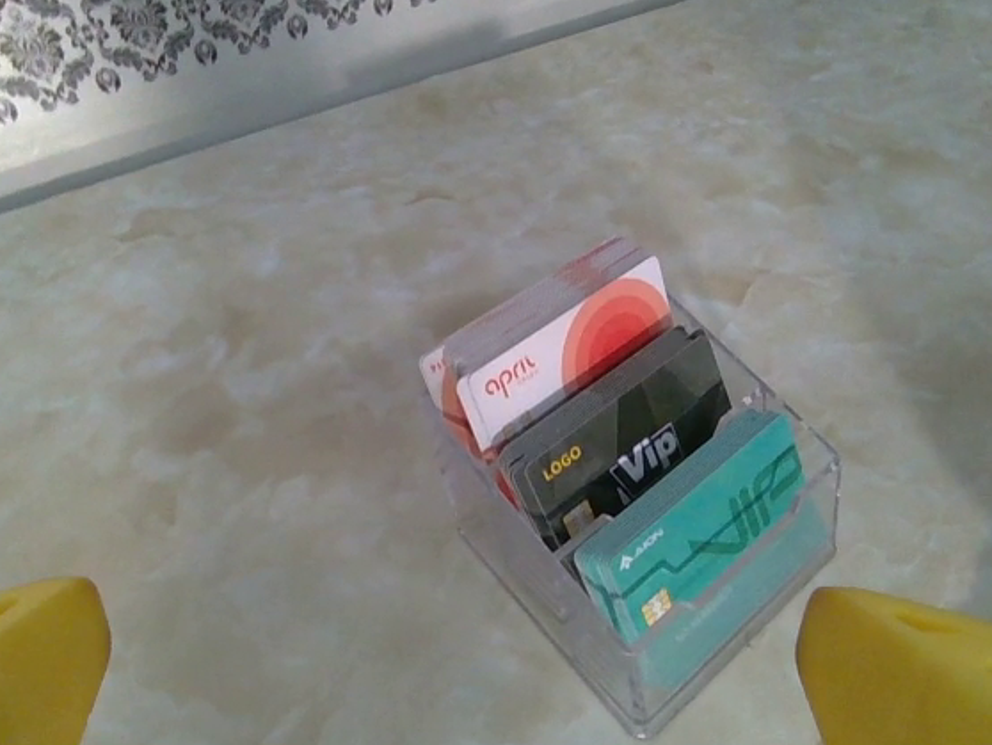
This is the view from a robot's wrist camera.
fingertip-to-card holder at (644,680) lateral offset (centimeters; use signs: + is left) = -5.9
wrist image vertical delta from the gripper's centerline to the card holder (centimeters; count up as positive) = -10.6
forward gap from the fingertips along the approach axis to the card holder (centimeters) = 7.8
